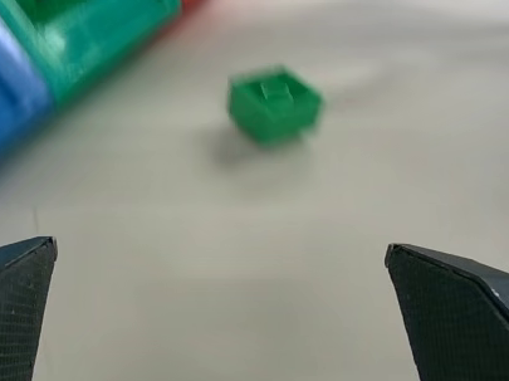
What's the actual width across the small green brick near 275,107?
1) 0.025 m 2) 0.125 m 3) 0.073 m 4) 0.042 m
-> 4
